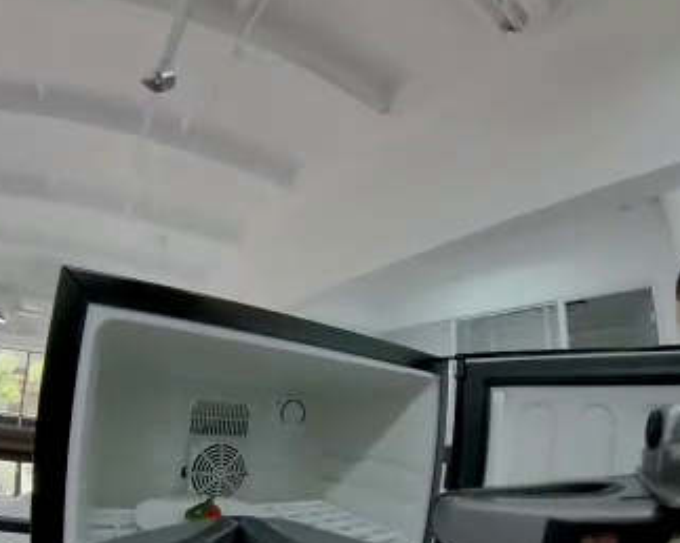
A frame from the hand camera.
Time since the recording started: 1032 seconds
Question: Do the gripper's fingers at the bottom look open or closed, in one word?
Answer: Closed

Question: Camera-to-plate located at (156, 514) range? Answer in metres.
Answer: ~0.241 metres

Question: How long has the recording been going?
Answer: The recording has been going for 1032 seconds.

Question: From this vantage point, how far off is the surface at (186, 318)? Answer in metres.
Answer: ~0.191 metres

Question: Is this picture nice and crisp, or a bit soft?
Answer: The picture is a bit soft and blurry, with little fine detail.

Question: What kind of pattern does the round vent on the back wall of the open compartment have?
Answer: It has a pattern of concentric rings made up of slots.

